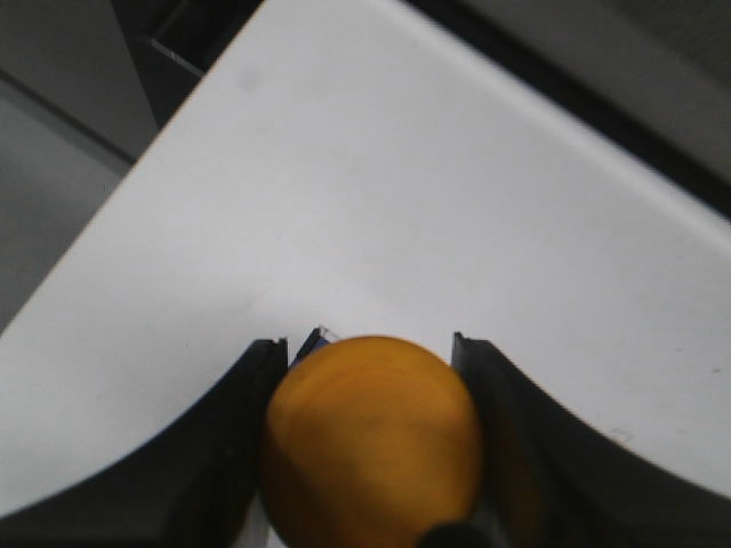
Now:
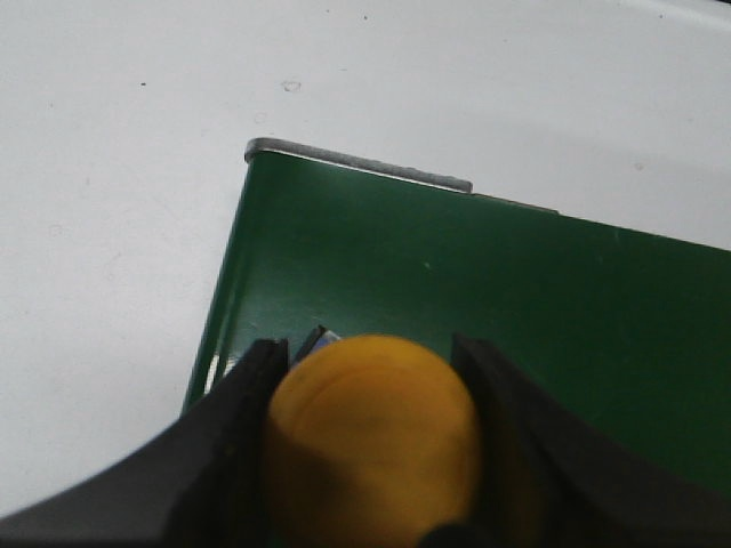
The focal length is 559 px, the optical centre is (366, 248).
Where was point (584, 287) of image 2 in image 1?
out of view
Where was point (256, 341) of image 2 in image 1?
on the gripper
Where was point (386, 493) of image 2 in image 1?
moved
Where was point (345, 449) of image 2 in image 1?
moved
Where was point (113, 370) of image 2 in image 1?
out of view
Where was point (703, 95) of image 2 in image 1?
out of view
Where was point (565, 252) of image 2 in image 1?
out of view
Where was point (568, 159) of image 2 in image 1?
out of view
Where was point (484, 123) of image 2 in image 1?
out of view
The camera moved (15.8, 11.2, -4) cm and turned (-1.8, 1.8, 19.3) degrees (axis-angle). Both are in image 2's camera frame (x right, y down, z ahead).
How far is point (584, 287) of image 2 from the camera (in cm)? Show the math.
Match in image 1: out of view, so can't triangulate
Depth by eye: about 19.5 cm
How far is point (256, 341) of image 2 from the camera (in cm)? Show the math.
Match in image 1: it moves with the camera, so can't triangulate
Depth by eye: about 11.9 cm
